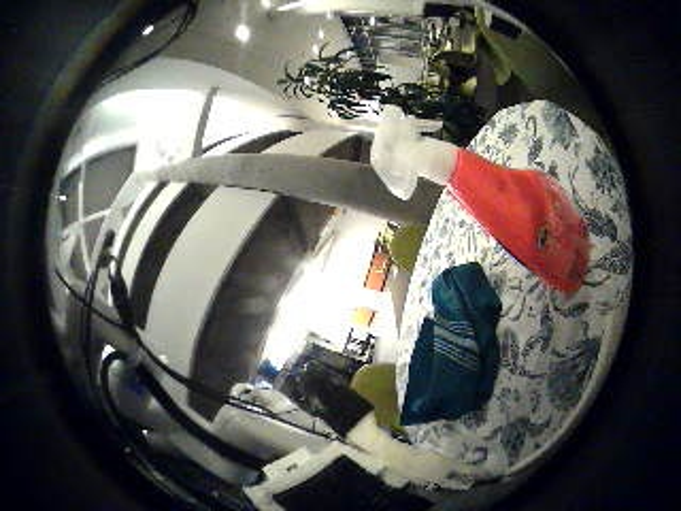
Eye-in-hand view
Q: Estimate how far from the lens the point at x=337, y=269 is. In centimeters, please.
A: About 592.8 cm.
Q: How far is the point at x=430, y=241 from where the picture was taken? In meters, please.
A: It's about 0.697 m away.
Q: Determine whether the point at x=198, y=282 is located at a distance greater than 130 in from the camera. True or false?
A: False.
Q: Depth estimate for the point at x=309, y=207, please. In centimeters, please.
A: Roughly 281.6 cm.
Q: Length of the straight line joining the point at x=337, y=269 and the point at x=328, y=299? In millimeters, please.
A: Somewhere around 1142 mm.
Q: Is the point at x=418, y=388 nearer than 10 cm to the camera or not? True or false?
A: False.
